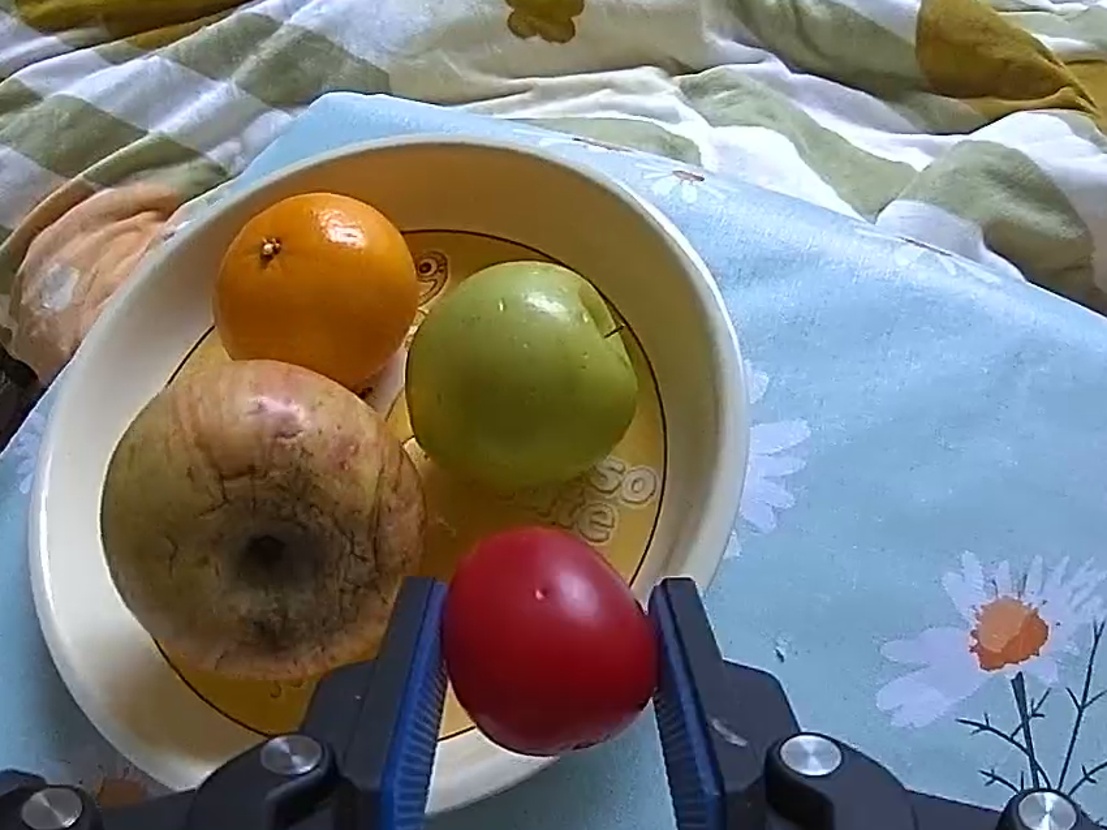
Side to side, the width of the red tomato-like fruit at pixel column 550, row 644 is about 2.9 cm.
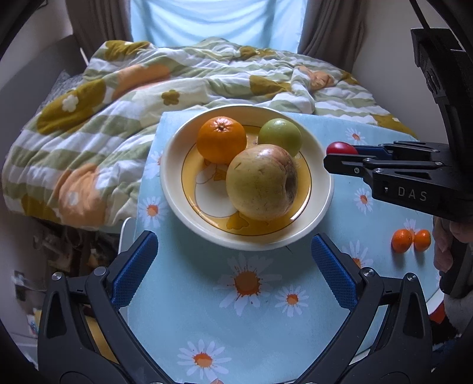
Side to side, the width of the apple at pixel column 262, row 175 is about 6.1 cm.
